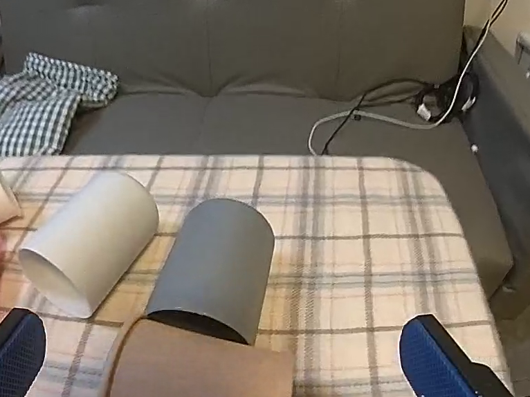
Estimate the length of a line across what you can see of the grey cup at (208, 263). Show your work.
True size ≈ 6.5 cm
Endpoints: (171, 250), (267, 284)
Apparent size = √((267 - 171)² + (284 - 250)²) = 102 px
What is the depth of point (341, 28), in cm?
84.3
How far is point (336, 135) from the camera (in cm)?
80.6
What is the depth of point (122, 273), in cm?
30.7
